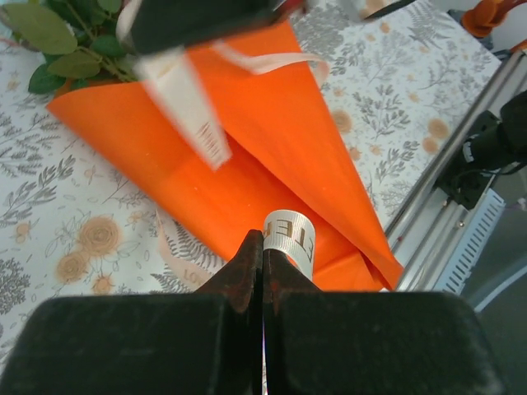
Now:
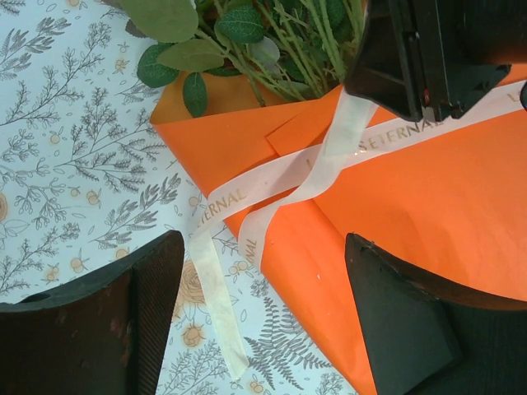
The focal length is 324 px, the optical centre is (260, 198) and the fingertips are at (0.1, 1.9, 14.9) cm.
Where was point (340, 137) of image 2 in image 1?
[180, 86]
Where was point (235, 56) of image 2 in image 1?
[108, 63]
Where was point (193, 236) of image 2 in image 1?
[92, 200]
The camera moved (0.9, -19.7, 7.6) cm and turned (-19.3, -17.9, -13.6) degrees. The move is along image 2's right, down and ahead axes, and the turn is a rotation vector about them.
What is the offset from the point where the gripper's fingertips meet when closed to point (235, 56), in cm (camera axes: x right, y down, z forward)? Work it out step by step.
In image 1: (108, 63)
Lens distortion: small
Without the rotation = (108, 63) rotated by (19.3, 17.9, 13.6) degrees = (251, -100)
Disparity in y = -100 - 56 = -156 px
Pixels from centre = -100 - 198 = -298 px
Depth = (focal length × move down - pixels from centre × move ahead) / disparity = (324 × (-19.7) - (-298) × 7.6) / (-156) = (-6382.8 - (-2264.8)) / (-156) = -4118 / (-156) = 26.4 cm
Right of the camera = (x - centre x) × depth / focal length = (235 - 260) × 26.4 / 324 = -2.0 cm
Down from the camera = (y - centre y) × depth / focal length = (56 - 198) × 26.4 / 324 = -11.6 cm
Offset = (right, down, depth) - fingertips = (-2.0, -11.6, 26.4) - (0.1, 1.9, 14.9) = (-2.1, -13.5, 11.5) cm
Between the fingers? no
